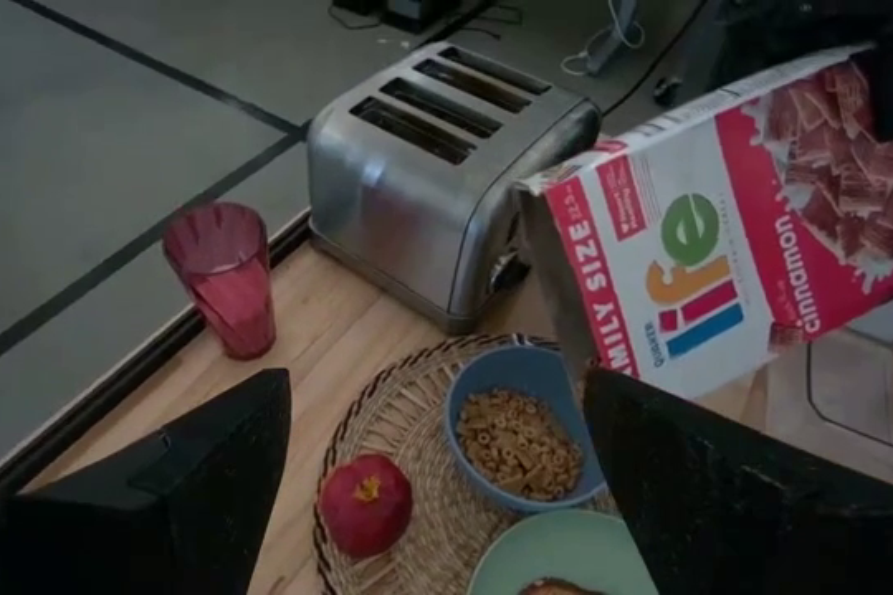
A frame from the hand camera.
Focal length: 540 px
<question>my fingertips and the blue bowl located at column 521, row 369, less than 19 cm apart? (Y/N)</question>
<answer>N.</answer>
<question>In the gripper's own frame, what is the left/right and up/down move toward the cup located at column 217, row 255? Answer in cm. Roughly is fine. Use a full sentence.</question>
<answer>The sideways and vertical offset from the gripper's axis to the cup located at column 217, row 255 is 17 cm to the left and 7 cm down.</answer>
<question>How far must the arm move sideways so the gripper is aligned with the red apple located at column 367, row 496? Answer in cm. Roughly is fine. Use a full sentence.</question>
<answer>The lateral move that lines the hand up with the red apple located at column 367, row 496 is 3 cm to the left.</answer>
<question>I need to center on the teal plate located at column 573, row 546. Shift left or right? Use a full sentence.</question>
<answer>To reach the teal plate located at column 573, row 546, the hand has to go right.</answer>
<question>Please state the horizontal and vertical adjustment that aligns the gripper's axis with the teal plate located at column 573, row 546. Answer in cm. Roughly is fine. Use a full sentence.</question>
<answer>To center the teal plate located at column 573, row 546 on the tool axis, the gripper moves 13 cm to the right and 29 cm down.</answer>
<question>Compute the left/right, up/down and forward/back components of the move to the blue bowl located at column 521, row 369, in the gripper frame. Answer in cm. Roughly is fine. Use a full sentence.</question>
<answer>Using the gripper's own axes, the move from the fingertips to the blue bowl located at column 521, row 369 is 10 cm to the right, 17 cm down and 35 cm forward.</answer>
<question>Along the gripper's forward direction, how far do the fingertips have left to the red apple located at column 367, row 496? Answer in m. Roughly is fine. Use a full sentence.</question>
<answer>For the fingertips to be even with the red apple located at column 367, row 496, the arm must advance 0.23 m.</answer>
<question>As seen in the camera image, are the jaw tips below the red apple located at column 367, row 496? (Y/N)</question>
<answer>N.</answer>
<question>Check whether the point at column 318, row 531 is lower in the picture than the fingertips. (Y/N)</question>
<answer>Y.</answer>
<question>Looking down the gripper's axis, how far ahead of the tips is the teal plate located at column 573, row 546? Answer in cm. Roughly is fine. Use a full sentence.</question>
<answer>Counting only the direction the gripper points, the teal plate located at column 573, row 546 is ahead of the jaw tips by 25 cm.</answer>
